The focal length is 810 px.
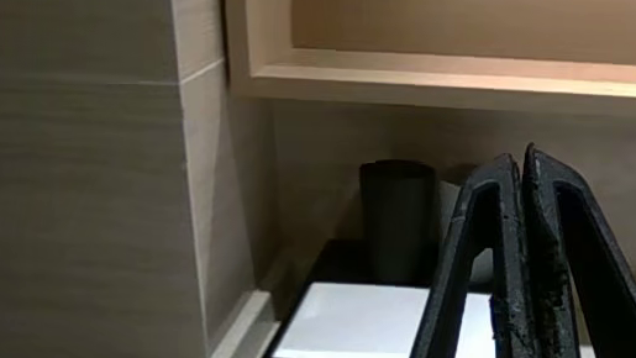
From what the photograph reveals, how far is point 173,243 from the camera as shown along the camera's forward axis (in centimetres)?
70.0

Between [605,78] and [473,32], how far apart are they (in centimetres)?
14.5

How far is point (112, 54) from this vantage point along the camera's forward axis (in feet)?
2.138

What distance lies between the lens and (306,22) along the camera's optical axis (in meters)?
0.843

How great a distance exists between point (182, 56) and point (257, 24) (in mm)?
117

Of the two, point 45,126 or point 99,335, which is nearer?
point 45,126

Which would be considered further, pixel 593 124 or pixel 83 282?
pixel 593 124

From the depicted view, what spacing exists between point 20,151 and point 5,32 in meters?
0.097

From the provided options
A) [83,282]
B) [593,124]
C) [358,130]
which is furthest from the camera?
[358,130]

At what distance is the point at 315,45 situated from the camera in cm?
84.9

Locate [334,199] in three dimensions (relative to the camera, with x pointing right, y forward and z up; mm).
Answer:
(22, 927, -23)

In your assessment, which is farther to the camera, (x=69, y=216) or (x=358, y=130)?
(x=358, y=130)

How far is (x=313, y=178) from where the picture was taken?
3.030 feet

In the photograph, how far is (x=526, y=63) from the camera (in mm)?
782

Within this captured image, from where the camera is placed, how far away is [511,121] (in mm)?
838

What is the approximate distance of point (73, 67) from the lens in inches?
26.14

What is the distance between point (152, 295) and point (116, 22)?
0.234 metres

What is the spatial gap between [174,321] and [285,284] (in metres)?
0.207

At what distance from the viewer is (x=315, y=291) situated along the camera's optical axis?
2.655 ft

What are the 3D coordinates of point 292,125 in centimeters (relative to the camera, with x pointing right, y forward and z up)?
(-2.5, 90.8, 5.9)

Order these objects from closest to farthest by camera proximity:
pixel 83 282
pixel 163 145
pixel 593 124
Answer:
pixel 163 145
pixel 83 282
pixel 593 124

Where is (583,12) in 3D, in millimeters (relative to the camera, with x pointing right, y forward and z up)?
(262, 767, 165)

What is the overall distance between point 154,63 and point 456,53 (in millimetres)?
315
